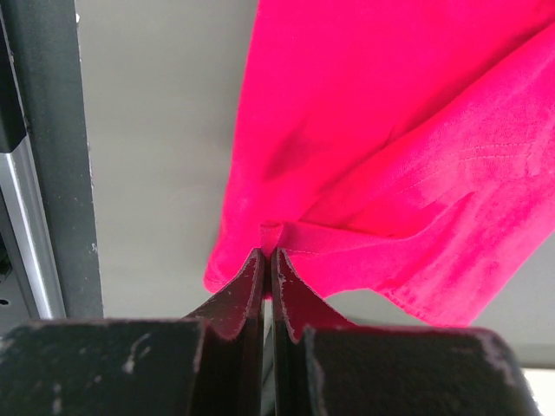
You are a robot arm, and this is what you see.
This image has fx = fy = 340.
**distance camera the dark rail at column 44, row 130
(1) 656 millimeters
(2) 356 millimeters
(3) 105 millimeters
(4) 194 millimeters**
(4) 194 millimeters

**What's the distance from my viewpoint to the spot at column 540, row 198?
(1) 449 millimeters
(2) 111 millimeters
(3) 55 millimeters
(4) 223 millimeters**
(4) 223 millimeters

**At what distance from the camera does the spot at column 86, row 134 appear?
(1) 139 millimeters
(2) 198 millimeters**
(2) 198 millimeters

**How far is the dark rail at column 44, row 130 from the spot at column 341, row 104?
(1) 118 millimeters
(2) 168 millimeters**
(2) 168 millimeters

